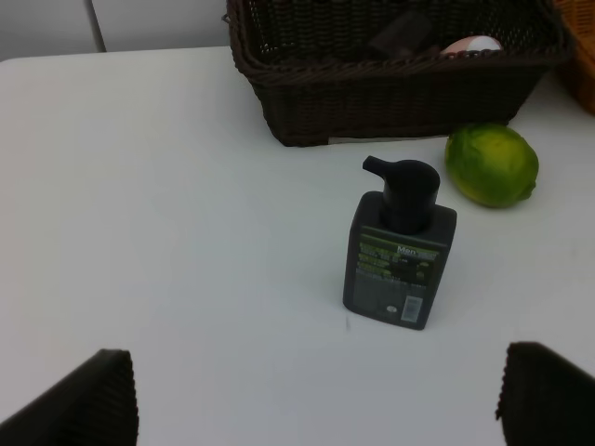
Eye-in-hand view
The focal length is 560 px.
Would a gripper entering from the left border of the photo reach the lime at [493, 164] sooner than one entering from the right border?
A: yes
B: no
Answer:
B
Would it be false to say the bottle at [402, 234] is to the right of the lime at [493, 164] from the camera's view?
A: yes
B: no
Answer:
A
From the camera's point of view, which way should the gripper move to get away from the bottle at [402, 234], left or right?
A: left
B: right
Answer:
A
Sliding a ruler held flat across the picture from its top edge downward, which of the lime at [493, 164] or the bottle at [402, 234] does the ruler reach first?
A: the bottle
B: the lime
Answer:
B
